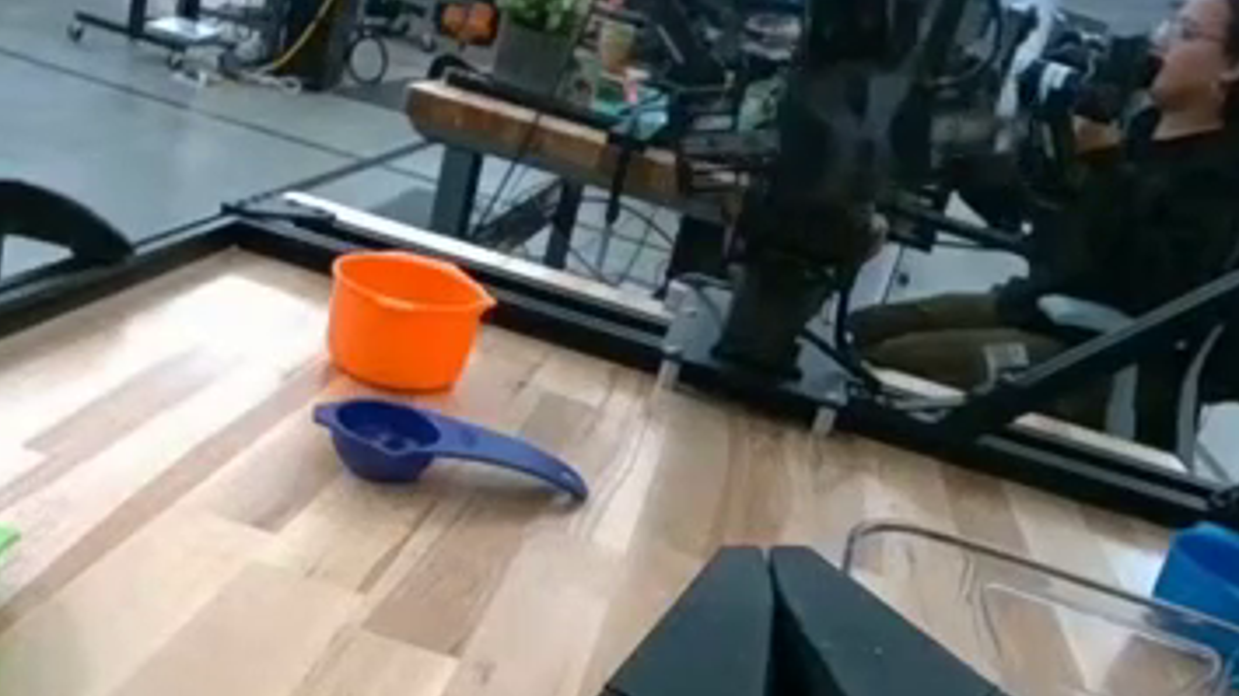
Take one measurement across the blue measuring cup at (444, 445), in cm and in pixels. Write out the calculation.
Actual size ≈ 10.6 cm
Opposite edges: (335, 436), (554, 455)
Size in the image = sqrt((554 - 335)^2 + (455 - 436)^2) = 220 px
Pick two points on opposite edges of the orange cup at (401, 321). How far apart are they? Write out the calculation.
Actual size ≈ 8.1 cm
Opposite edges: (329, 314), (478, 329)
Size in the image = sqrt((478 - 329)^2 + (329 - 314)^2) = 150 px
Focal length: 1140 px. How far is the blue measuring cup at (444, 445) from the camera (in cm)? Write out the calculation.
Distance from the camera = focal length * actual size / size in the image = 1140 * 10.6 / 220 = 54.9 cm
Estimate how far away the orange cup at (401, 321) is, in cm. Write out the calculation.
Distance from the camera = focal length * actual size / size in the image = 1140 * 8.1 / 150 = 61.6 cm
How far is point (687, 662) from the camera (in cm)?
7.8
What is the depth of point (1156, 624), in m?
0.60
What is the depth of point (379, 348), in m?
0.61
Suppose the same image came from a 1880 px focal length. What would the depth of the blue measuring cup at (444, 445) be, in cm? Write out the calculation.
Distance from the camera = focal length * actual size / size in the image = 1880 * 10.6 / 220 = 90.6 cm
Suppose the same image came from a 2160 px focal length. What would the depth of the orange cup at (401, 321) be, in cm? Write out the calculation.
Distance from the camera = focal length * actual size / size in the image = 2160 * 8.1 / 150 = 116.6 cm
